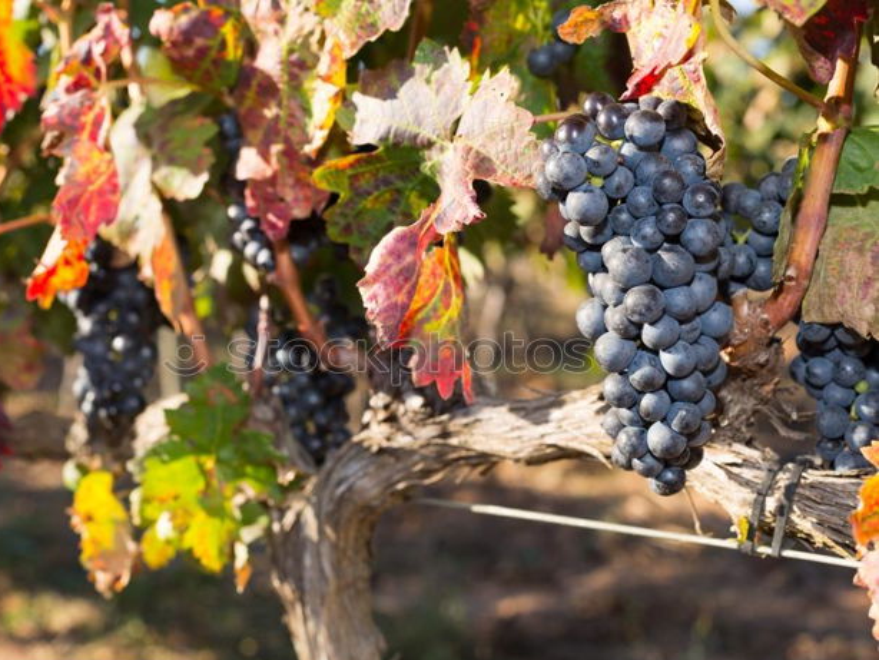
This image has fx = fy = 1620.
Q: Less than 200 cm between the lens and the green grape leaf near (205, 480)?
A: Yes
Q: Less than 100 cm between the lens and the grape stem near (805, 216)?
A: Yes
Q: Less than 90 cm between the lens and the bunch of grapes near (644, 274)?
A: Yes
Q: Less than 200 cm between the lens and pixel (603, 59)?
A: Yes
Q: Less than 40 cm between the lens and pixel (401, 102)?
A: No
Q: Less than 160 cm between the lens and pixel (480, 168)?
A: Yes
